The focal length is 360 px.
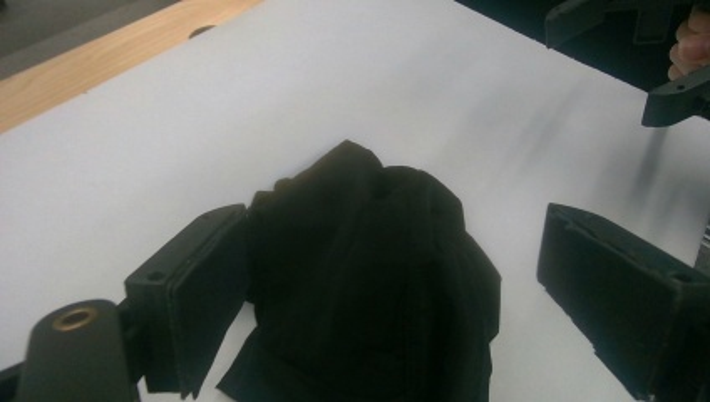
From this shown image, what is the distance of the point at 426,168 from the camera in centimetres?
31.9

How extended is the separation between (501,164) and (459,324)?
0.201 meters

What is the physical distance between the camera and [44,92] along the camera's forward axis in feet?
1.160

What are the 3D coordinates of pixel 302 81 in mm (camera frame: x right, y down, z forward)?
(-54, -121, 366)

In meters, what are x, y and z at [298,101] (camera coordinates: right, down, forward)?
(-0.055, -0.096, 0.351)

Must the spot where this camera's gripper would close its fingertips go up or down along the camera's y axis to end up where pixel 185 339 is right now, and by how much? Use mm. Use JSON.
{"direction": "down", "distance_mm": 17}

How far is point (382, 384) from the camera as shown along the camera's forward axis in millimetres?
175

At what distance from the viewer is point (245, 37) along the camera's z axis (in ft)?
1.300

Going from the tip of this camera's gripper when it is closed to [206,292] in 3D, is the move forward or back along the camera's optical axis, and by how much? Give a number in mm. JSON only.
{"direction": "back", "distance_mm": 41}

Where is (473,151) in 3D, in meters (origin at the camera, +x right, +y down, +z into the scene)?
(0.108, -0.046, 0.335)

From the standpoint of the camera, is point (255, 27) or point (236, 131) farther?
point (255, 27)

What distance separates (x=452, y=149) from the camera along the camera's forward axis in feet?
1.094

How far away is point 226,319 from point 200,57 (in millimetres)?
363

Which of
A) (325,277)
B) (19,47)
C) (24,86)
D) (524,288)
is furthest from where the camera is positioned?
(19,47)

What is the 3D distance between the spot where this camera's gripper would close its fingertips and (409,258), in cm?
5.9

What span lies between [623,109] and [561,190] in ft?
0.482

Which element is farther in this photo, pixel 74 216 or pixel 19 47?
pixel 19 47

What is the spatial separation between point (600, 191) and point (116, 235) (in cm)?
39.9

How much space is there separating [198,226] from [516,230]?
0.884ft

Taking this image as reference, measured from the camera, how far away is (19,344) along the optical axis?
8.76 inches

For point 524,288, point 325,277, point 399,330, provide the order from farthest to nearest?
point 524,288, point 325,277, point 399,330

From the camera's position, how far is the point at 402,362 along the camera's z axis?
0.560 feet

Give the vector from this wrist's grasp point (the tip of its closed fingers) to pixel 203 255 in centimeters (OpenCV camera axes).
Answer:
(-4.0, 0.3, -4.1)

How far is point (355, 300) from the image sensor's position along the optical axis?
0.571 ft

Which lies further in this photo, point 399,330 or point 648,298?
point 399,330

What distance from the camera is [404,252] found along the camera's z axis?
6.69 inches

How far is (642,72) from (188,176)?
19.77 inches
